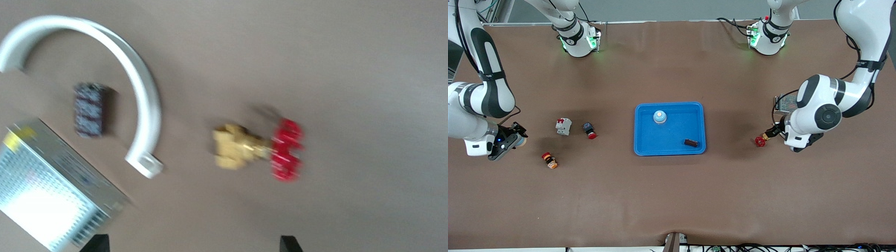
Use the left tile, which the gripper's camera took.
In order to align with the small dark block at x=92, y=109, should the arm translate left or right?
left
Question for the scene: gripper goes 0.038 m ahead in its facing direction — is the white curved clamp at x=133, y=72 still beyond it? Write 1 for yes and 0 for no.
1
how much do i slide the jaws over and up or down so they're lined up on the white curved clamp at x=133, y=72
left by 0.057 m, then up by 0.114 m
